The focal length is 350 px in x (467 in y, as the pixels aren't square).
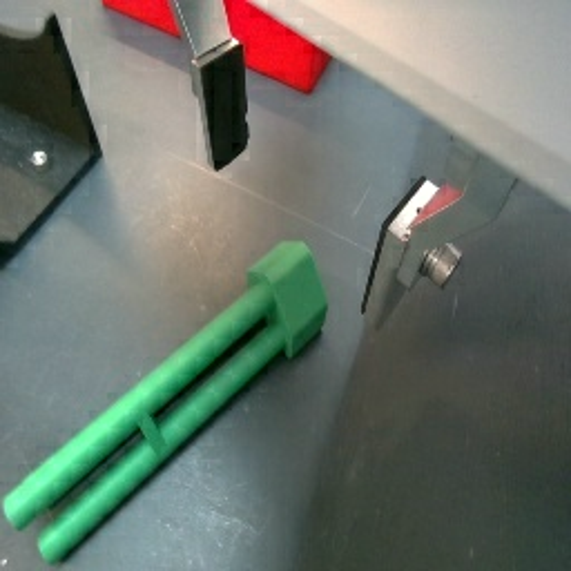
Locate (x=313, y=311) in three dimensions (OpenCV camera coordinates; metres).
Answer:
(0.018, 0.010, 0.180)

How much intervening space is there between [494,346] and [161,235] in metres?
0.19

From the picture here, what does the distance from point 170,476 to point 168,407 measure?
0.03 meters

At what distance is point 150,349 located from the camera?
0.19 m

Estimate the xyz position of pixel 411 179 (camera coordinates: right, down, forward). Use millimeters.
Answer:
(99, -59, 259)

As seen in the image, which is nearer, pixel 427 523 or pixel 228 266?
pixel 427 523

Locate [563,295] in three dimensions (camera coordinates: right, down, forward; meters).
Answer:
(0.102, 0.003, 0.124)

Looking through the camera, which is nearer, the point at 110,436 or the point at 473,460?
the point at 473,460

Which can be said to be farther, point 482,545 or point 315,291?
point 315,291

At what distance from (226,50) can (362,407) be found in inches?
5.30

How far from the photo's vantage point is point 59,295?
0.662 ft

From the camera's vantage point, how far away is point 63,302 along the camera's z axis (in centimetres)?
20.0

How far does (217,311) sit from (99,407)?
0.07 m

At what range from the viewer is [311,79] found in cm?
29.1

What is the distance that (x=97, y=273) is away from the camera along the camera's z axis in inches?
8.26

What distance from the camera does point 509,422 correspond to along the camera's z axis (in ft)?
0.37

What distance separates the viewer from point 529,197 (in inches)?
6.29

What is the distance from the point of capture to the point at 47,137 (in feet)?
0.82

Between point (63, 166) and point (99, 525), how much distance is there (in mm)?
179

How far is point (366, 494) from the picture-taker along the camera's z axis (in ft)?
0.45

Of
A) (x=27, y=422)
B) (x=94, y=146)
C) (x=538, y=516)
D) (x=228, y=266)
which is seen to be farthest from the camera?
(x=94, y=146)

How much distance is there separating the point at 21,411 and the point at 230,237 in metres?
0.13

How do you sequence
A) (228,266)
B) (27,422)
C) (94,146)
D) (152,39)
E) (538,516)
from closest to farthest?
(538,516), (27,422), (228,266), (94,146), (152,39)
